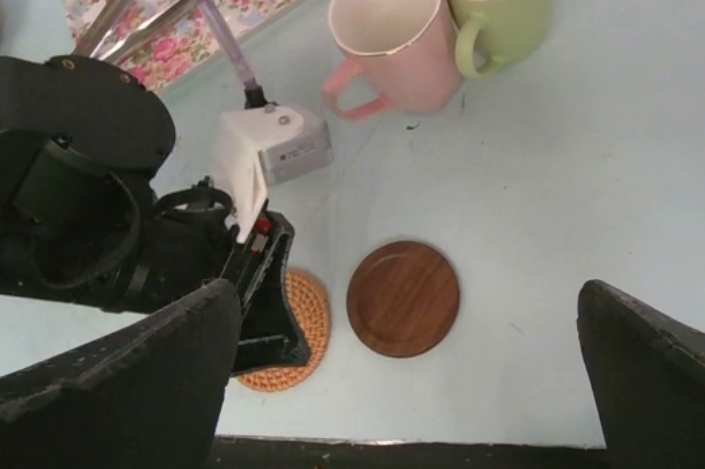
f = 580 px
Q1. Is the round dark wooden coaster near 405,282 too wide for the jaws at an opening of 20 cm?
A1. no

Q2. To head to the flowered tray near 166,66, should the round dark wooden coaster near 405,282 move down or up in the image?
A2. up

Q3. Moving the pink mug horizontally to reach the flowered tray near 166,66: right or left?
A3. left

